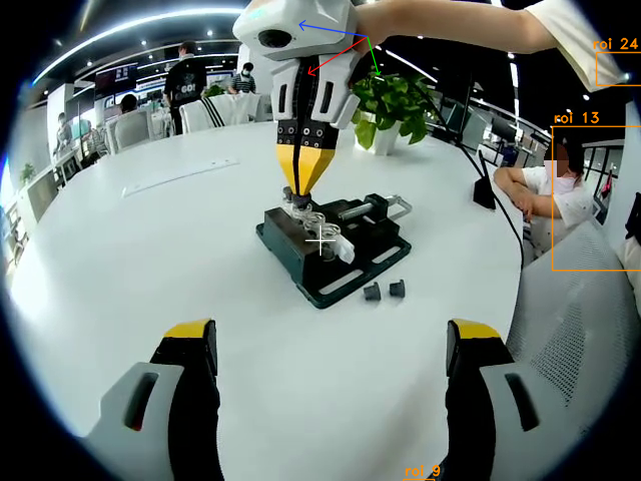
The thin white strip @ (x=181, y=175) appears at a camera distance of 38.4 centimeters.
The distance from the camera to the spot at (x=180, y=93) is 142.3 centimeters.
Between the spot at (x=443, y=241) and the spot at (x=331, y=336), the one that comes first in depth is the spot at (x=331, y=336).
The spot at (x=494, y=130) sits 298.7 centimeters from the camera.
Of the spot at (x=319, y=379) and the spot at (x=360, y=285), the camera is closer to the spot at (x=319, y=379).
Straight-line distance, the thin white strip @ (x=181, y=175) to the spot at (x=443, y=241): 53.5 centimeters.
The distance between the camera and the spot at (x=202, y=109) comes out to 78.2 centimeters.
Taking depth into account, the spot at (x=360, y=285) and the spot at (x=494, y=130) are 491.2 centimeters apart.
